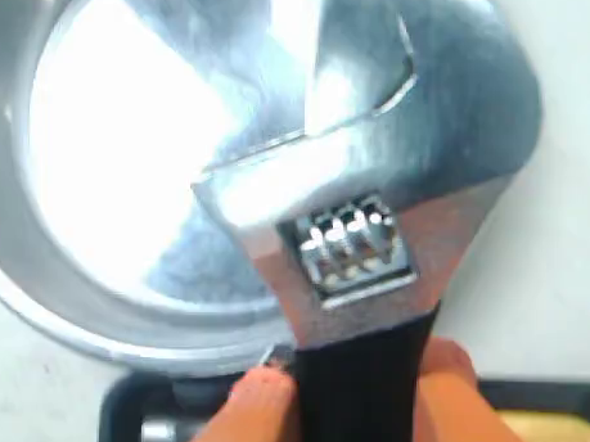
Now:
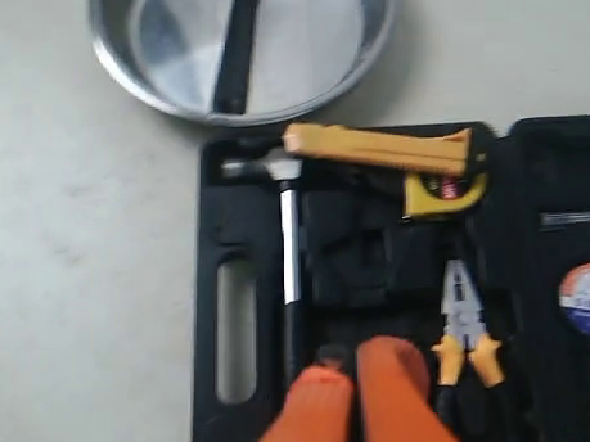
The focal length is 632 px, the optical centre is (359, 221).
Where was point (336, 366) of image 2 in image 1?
on the gripper
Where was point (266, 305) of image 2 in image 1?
out of view
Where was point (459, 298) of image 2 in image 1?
out of view
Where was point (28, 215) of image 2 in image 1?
out of view
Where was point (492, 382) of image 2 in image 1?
out of view
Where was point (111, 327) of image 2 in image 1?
out of view
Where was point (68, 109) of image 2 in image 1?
out of view
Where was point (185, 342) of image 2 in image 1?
out of view
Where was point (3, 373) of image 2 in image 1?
out of view
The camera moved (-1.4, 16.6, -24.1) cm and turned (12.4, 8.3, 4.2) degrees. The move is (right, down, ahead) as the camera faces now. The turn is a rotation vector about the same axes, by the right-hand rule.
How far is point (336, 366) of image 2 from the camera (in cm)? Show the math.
Same point in image 1: it moves with the camera, so can't triangulate
Estimated depth ~ 10.4 cm
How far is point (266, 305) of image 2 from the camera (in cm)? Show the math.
Same point in image 1: out of view, so can't triangulate
Estimated depth ~ 41.0 cm
